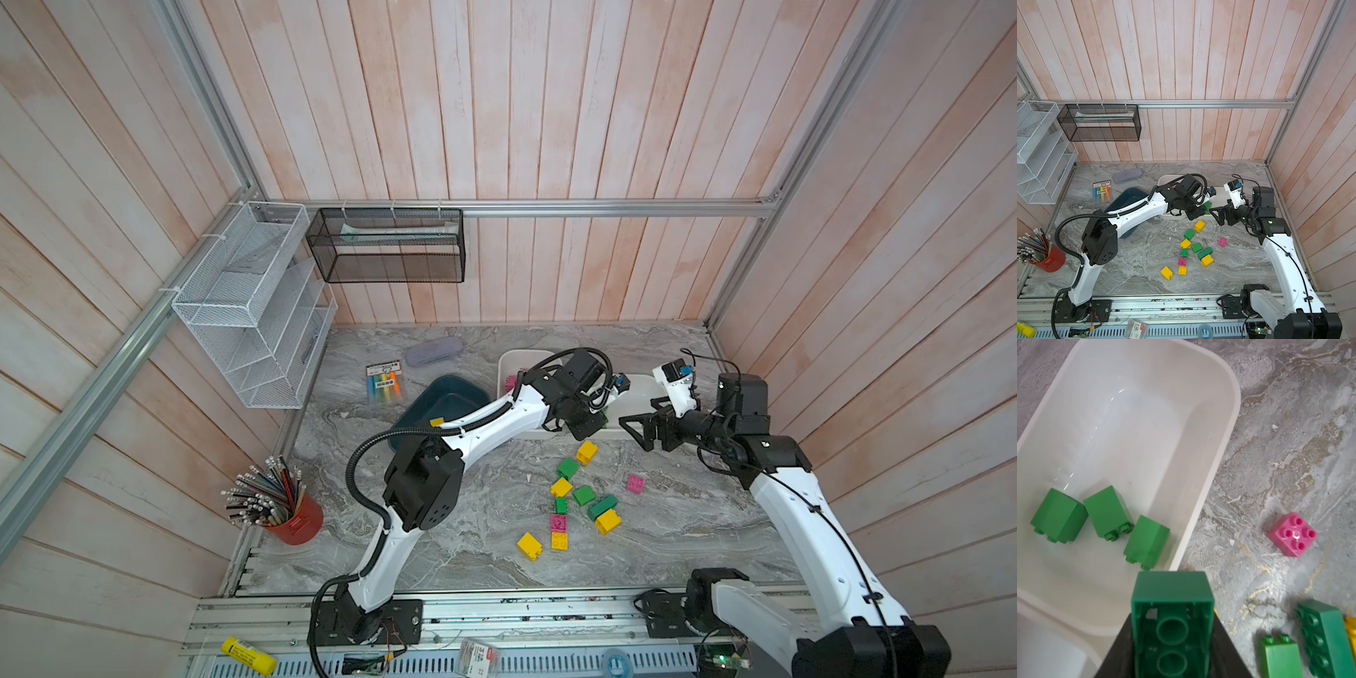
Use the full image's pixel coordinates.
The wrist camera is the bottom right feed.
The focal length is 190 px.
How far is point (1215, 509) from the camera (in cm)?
21.7
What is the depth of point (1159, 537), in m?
0.18
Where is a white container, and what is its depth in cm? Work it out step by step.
Pixel: (1213, 471)
Endpoints: (1028, 422), (1189, 541)
Size in pixels = sqrt((1189 - 1028)^2 + (541 - 422)^2) = 200 px
Real size: about 16.7 cm
Distance from the camera = focal length * real size / size in pixels = 190 * 16.7 / 200 = 15.9 cm
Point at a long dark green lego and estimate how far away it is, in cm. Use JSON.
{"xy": [1171, 600], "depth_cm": 6.9}
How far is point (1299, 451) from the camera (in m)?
0.23
